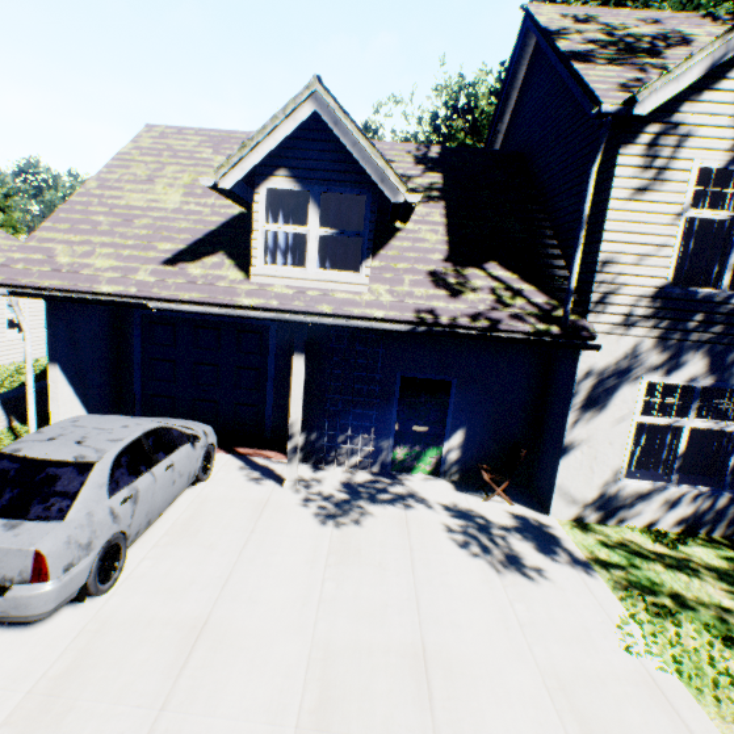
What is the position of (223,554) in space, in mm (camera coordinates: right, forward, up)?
(-2060, 5965, -2688)

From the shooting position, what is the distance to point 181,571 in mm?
5535

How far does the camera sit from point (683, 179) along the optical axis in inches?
271

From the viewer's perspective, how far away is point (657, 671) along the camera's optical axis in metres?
4.85

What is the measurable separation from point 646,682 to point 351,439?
588 cm

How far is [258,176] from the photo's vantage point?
717 cm

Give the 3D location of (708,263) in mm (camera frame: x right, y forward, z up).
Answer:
(5897, 7494, 1802)

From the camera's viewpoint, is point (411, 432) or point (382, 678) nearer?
point (382, 678)

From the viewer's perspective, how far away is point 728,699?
4618 mm

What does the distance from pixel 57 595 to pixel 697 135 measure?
34.8ft

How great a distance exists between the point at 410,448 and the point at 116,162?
9.92 metres

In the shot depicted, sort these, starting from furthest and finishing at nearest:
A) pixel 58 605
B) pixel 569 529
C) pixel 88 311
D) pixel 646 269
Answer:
pixel 88 311
pixel 569 529
pixel 646 269
pixel 58 605

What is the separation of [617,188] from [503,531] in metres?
5.99

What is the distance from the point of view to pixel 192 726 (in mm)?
3674

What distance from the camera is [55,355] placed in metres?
8.14

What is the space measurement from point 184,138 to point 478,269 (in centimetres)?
883

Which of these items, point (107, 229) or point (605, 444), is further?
point (107, 229)

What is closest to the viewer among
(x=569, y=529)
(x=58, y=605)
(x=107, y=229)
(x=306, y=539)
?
(x=58, y=605)

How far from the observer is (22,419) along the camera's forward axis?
9797 millimetres

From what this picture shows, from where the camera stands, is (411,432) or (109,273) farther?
(411,432)

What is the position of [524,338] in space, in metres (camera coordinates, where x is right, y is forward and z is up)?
(2.56, 6.96, 0.48)

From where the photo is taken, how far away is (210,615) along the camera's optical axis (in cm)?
489

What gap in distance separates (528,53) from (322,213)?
891cm
